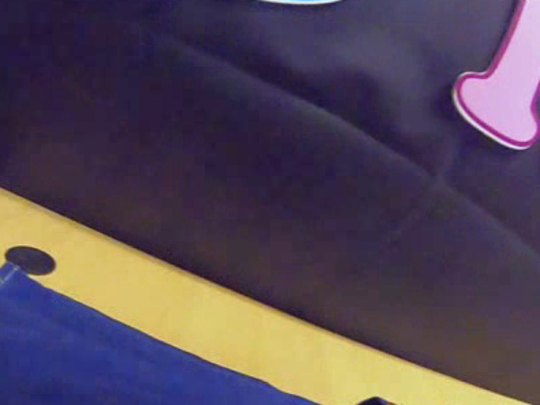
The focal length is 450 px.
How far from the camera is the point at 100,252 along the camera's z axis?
447 millimetres

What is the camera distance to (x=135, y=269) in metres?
0.450

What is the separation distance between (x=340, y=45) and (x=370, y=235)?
0.718 feet

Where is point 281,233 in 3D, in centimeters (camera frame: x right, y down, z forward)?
(1.3, 3.8, 46.8)

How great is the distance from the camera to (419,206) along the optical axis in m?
0.442

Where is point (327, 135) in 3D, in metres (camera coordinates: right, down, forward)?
(0.058, -0.072, 0.412)

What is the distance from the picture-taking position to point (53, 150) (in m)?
0.432

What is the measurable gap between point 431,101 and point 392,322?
0.983 ft

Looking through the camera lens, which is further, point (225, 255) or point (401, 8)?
point (225, 255)

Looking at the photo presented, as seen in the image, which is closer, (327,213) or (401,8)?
(401,8)

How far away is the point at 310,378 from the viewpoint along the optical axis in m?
0.407

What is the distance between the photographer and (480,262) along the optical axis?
0.468m

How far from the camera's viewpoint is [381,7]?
357 millimetres

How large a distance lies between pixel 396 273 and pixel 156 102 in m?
0.331

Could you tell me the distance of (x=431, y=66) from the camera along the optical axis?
379 millimetres

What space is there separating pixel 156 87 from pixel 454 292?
1.384 feet

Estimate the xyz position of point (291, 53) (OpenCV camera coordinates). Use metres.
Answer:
(0.026, -0.151, 0.376)

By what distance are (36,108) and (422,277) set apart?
0.478 meters

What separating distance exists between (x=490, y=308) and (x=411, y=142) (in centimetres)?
27.2

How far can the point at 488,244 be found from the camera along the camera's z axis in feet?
1.499
